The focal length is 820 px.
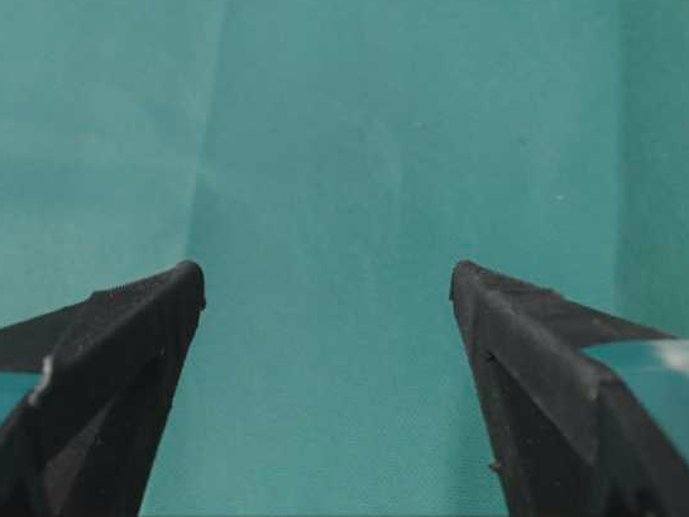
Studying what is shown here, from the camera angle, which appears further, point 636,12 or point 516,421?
point 636,12

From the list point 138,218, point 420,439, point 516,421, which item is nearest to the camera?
point 516,421

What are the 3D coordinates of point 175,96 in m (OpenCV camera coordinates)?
(-0.058, -0.056, 0.283)

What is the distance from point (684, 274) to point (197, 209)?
15.9 cm

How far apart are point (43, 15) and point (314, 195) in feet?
0.390

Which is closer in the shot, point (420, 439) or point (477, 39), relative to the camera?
point (420, 439)

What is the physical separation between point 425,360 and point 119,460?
0.146 metres

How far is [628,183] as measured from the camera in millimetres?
270

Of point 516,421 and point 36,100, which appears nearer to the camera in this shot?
point 516,421

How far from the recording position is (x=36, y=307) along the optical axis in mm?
263

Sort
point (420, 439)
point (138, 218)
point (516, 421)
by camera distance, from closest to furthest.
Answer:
point (516, 421), point (420, 439), point (138, 218)

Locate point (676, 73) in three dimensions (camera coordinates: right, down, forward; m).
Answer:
(0.114, -0.063, 0.281)

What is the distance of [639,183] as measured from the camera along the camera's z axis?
10.64 inches

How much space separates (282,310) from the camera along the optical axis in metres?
0.261

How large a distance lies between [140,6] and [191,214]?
0.081m

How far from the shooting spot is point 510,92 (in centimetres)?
28.1

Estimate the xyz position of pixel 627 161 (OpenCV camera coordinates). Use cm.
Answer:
(9.4, -3.2, 27.3)

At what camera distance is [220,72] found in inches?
11.22

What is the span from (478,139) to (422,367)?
0.079 m

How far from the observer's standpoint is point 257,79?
11.18 inches

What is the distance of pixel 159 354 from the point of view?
13.7cm

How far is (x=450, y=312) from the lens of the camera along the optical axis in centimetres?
26.0

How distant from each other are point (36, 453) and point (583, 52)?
24.3 cm
